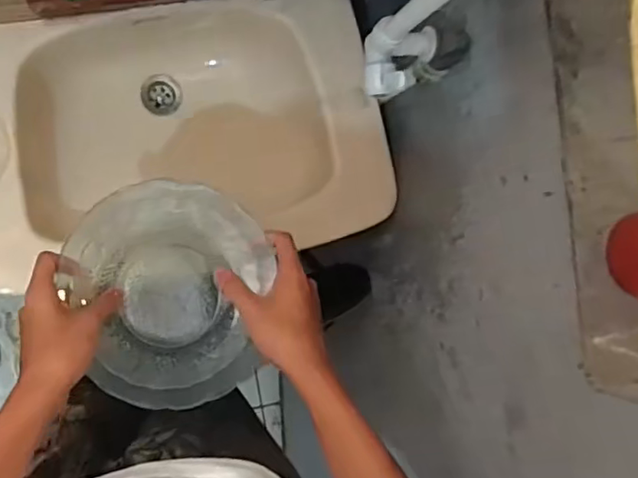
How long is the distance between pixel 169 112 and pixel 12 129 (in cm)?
25.0

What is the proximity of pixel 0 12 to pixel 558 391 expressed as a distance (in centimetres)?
70.0

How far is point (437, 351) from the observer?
71.0 centimetres

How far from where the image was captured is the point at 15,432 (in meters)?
0.43

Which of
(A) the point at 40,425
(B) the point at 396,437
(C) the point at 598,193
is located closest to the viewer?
(A) the point at 40,425

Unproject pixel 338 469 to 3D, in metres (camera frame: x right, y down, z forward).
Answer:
(0.013, 0.193, 0.522)

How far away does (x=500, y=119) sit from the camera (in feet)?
1.87

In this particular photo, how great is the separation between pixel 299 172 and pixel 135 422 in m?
0.41

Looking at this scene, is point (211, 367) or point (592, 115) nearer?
point (592, 115)

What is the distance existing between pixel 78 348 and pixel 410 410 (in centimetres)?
44.2

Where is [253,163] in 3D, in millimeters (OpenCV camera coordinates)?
(-102, -115, 888)

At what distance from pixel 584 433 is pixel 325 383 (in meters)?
0.20

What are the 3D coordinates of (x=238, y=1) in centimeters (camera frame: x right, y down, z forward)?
(-11.2, -32.5, 78.6)

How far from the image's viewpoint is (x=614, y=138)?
0.52 metres

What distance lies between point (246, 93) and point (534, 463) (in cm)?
57.8

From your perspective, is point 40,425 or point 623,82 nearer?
point 40,425

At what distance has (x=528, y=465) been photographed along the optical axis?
0.56m

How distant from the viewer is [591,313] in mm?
497

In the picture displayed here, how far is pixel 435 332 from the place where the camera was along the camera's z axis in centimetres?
71.8

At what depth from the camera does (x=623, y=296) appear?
1.673ft

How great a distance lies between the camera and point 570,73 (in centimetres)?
50.4

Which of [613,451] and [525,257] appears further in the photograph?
[525,257]

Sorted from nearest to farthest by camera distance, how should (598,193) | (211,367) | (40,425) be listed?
(40,425) → (598,193) → (211,367)
